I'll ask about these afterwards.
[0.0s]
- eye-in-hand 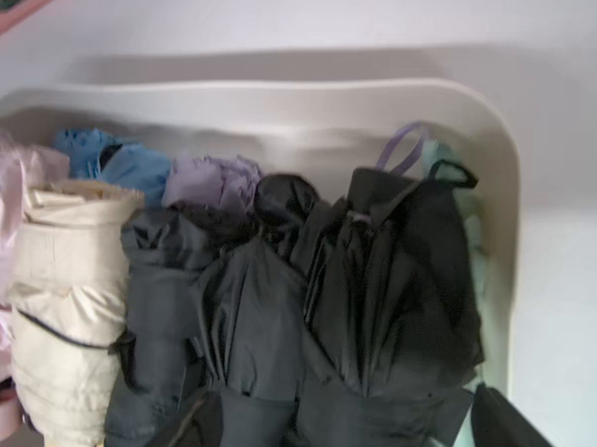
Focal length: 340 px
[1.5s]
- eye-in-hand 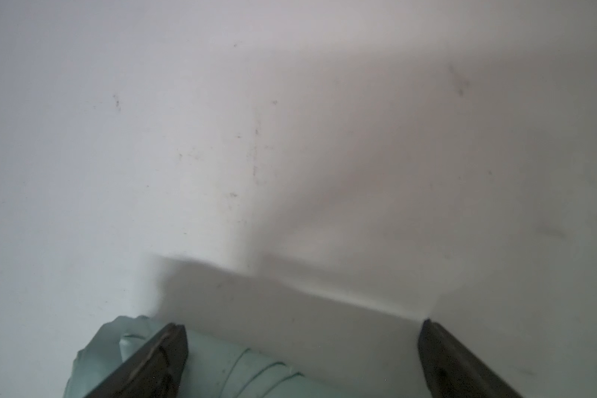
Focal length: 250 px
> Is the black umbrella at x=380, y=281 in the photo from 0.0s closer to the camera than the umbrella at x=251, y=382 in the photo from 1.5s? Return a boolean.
False
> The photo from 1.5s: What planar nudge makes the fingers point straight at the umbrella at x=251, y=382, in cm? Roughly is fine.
Left: 2 centimeters, down: 1 centimeter
